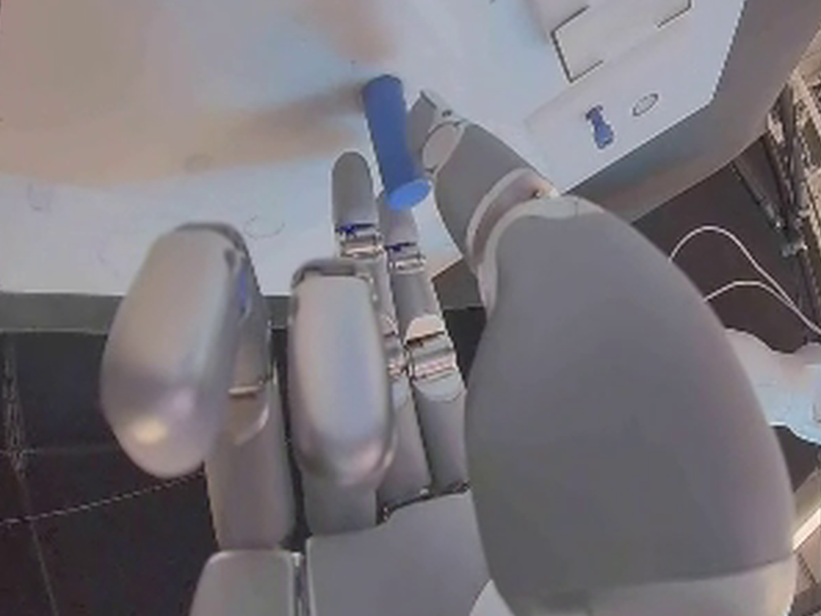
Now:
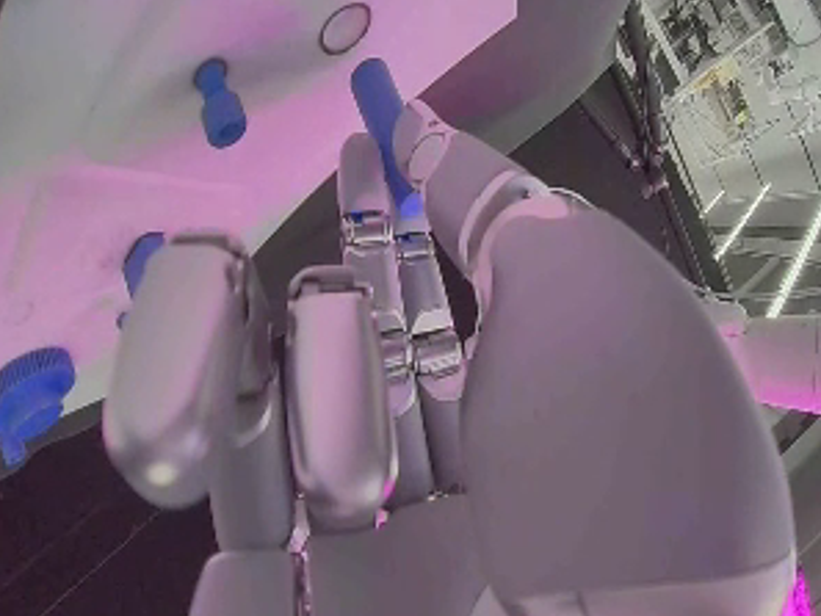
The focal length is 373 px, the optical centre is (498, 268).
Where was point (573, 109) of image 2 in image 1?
[727, 170]
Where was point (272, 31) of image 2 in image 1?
[614, 100]
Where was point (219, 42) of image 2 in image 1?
[597, 100]
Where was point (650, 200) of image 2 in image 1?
[788, 259]
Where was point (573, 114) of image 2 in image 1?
[727, 175]
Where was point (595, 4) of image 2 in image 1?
[758, 93]
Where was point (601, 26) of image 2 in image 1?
[760, 106]
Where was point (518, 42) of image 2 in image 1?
[706, 117]
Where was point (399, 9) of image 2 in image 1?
[660, 97]
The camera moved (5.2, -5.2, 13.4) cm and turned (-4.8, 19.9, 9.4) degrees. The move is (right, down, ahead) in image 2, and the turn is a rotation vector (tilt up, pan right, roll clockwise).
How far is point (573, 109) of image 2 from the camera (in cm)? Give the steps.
Match in image 1: (727, 170)
Lens distortion: too large to triangulate
Depth ≈ 66.1 cm
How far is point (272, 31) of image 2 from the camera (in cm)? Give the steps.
Match in image 1: (614, 100)
Lens distortion: too large to triangulate
Depth ≈ 9.9 cm
